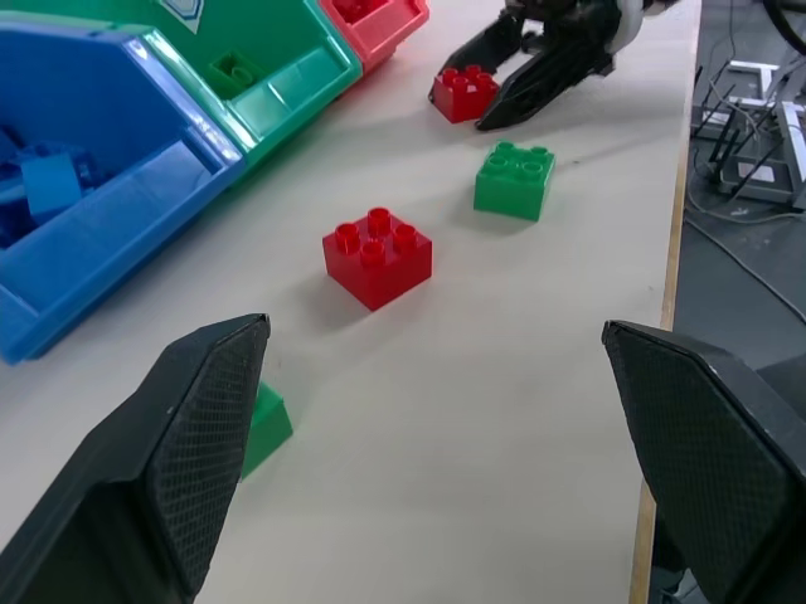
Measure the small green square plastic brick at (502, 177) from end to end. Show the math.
Actual span ≈ 3.2 cm
Edges: (478, 173), (546, 185)
Span in the image = √((546 - 478)² + (185 - 173)²) = 69 px
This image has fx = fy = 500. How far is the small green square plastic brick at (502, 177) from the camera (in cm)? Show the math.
Distance from the camera = focal length · actual span / span in the image = 500 · 3.2 / 69 = 23.2 cm
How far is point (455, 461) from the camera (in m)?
0.144
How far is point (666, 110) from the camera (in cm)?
30.2
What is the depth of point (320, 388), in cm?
16.8
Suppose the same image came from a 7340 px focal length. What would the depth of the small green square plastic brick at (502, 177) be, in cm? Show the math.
Distance from the camera = focal length · actual span / span in the image = 7340 · 3.2 / 69 = 340.4 cm
